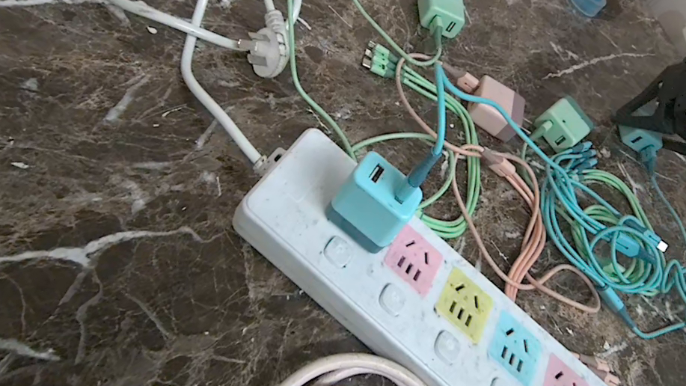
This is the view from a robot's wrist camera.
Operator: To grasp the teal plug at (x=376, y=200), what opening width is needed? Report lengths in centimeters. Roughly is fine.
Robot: 4 centimeters
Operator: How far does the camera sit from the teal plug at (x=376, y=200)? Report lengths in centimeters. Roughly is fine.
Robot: 27 centimeters
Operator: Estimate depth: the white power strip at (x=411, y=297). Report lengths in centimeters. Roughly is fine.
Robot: 30 centimeters
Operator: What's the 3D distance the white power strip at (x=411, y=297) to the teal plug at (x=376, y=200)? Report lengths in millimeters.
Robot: 69 millimeters
